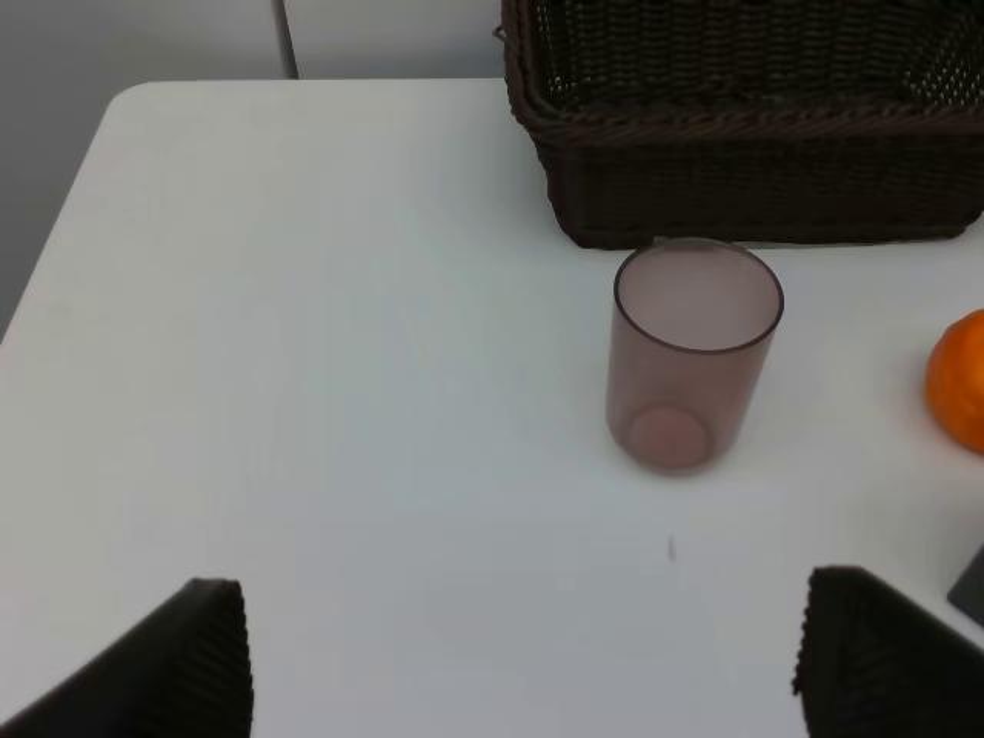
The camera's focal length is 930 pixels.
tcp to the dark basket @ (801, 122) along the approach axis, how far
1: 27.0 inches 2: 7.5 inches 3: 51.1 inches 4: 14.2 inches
4

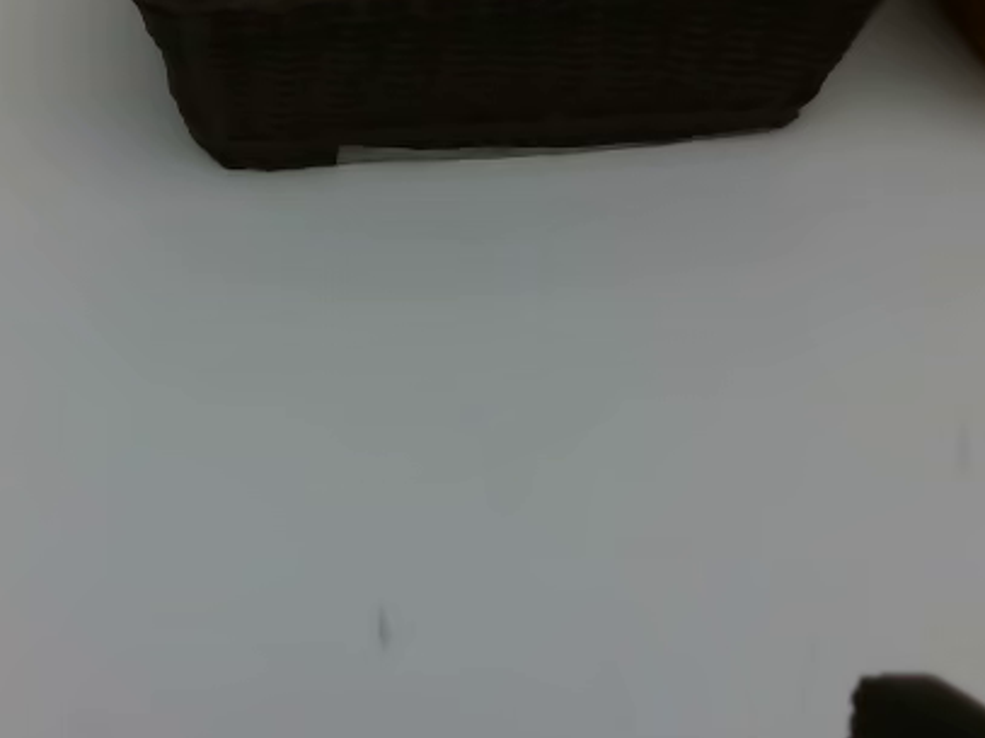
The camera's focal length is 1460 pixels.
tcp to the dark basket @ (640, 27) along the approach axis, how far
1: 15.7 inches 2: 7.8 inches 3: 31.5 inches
1

